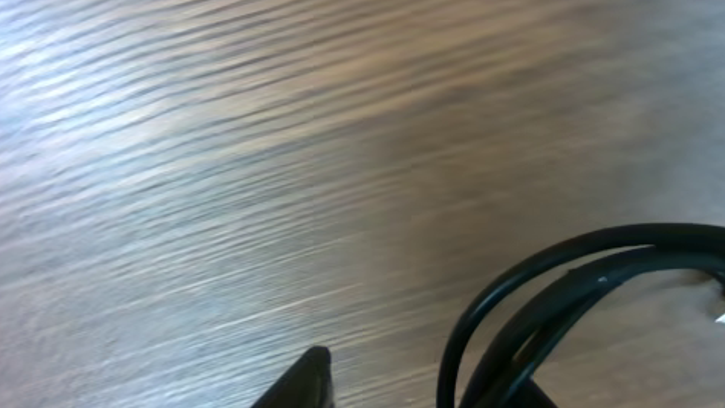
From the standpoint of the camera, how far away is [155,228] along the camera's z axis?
14.3 centimetres

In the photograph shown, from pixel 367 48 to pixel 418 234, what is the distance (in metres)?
0.053

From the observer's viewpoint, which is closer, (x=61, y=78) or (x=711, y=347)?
(x=61, y=78)

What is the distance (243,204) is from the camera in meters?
0.140

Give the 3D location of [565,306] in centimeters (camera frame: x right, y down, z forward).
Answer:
(3.5, 1.8, 8.2)

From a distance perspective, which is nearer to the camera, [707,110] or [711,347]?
[707,110]

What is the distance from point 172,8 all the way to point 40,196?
2.44 inches

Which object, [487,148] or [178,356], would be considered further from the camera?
[178,356]

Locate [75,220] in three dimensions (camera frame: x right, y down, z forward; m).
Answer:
(-0.077, 0.005, 0.142)

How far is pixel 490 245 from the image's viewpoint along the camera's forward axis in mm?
142

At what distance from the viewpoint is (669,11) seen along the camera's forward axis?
122 millimetres

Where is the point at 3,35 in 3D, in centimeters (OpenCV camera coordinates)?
(-8.7, -4.1, 12.8)

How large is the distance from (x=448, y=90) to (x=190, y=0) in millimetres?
68

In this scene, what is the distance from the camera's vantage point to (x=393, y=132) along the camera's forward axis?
133mm

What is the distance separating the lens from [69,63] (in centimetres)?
13.0

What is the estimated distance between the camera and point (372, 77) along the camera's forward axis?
12.9 cm

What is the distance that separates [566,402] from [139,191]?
0.146 m

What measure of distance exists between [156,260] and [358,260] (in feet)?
0.185

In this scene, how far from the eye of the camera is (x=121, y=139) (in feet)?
0.444

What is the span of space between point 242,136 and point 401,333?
0.074m

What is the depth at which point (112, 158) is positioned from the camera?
0.137 m
